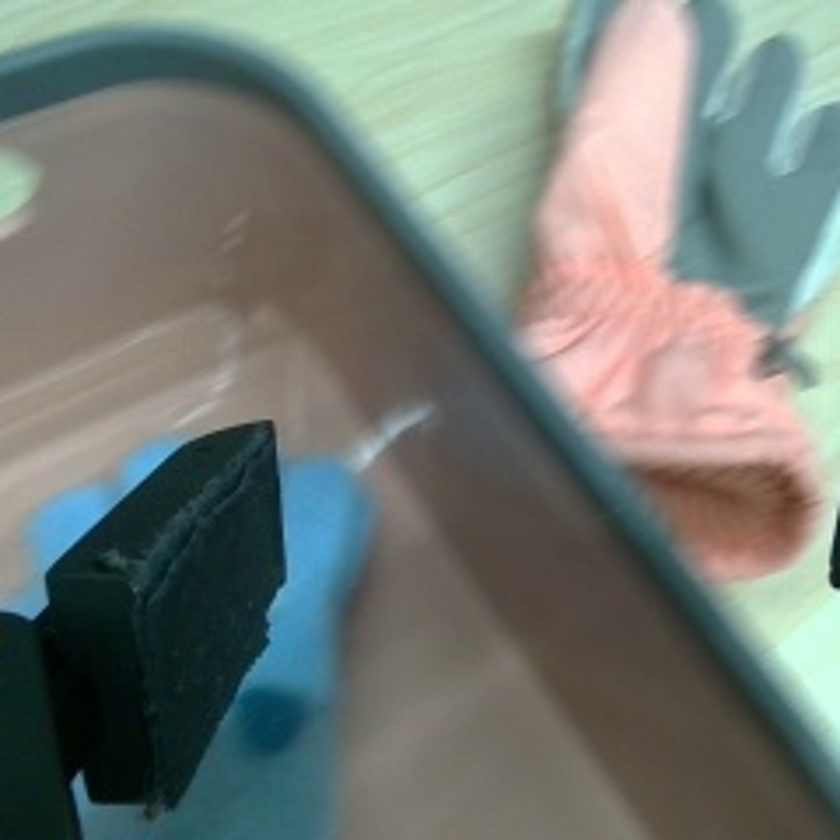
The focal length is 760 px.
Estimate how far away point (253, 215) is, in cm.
19.2
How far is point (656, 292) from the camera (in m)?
0.203
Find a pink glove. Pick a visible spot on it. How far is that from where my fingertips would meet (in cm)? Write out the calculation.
Where the fingertips would meet: pixel (558, 470), depth ≈ 11.4 cm
Pink glove: pixel (645, 341), depth ≈ 19.2 cm
Ahead = object depth - fingertip depth = 19.2 - 11.4 = 7.8 cm
Right of the fingertips ≈ 2.9 cm
Down from the fingertips ≈ -2.7 cm
Total distance = sqrt(ahead^2 + right^2 + down^2) = sqrt(7.8^2 + 2.9^2 + (-2.7)^2) = 8.7 cm
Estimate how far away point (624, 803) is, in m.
0.188
